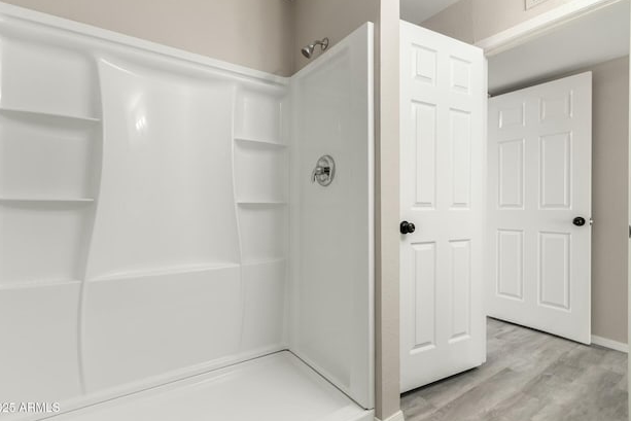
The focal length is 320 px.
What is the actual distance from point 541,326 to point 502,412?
145 centimetres

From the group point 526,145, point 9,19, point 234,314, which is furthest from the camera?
point 526,145

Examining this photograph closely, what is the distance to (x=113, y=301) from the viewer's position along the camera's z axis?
5.10 ft

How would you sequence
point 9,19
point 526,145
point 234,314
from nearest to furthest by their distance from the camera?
point 9,19
point 234,314
point 526,145

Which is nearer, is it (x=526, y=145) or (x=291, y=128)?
(x=291, y=128)

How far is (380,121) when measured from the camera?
152 cm

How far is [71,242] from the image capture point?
4.89 feet

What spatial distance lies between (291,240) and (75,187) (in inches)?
47.1

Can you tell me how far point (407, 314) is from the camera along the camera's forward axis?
1.79 metres

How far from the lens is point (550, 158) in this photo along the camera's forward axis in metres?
2.70

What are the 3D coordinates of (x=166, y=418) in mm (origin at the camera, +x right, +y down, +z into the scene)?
(-675, 939, 1444)

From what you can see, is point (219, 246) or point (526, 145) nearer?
point (219, 246)

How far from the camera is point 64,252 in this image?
1.47 m

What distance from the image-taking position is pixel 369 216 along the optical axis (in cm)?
152

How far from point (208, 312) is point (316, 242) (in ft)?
2.41

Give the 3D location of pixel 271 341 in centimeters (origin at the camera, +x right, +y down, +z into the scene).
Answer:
(-29, 84, 205)

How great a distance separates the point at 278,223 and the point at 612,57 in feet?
9.67

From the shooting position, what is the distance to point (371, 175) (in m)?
1.52

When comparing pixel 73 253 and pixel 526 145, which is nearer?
pixel 73 253

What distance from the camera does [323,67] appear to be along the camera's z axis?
5.98 ft

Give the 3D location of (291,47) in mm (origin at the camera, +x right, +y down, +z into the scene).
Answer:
(-164, -1121, 2173)

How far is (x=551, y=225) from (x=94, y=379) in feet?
11.0

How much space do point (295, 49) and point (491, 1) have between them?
4.30 ft
